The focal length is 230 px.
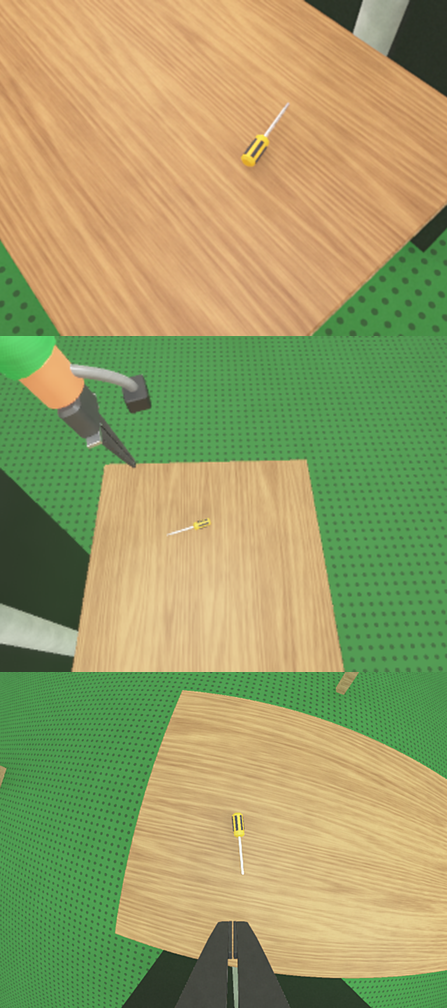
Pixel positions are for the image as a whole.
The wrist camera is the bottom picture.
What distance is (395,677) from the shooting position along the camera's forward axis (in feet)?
4.23

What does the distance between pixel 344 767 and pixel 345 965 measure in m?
0.41

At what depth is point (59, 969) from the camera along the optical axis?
1.11 m

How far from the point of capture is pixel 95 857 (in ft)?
3.85

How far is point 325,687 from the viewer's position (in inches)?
49.69

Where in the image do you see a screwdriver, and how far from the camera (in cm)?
(239, 833), 38.2 cm

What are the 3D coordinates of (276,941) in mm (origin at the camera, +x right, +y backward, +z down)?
(98, -382, 186)

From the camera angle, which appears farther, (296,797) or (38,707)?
(38,707)

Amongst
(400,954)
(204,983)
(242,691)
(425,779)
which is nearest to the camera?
(204,983)

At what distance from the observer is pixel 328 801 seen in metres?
0.40

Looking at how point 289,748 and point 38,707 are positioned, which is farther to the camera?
point 38,707

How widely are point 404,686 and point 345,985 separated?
94.85 inches

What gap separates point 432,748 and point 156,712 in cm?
216.7

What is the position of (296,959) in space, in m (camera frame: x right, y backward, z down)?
(0.140, -0.378, 0.226)

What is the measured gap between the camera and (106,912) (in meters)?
1.14

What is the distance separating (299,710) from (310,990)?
1545 millimetres

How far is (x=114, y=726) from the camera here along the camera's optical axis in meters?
1.25

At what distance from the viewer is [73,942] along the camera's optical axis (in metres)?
1.13
